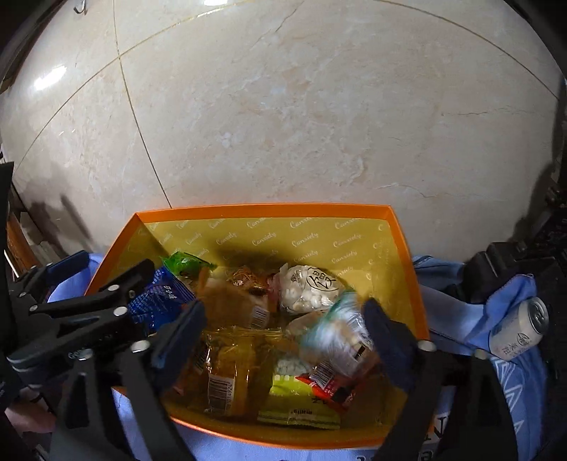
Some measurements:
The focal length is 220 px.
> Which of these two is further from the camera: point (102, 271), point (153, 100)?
point (102, 271)
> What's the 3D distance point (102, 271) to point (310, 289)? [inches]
~10.0 inches
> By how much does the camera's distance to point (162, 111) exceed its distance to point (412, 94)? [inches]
~1.3 inches
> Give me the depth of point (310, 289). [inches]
~9.1 inches
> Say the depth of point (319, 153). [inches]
~7.6 inches
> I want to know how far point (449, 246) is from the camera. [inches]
~9.8 inches
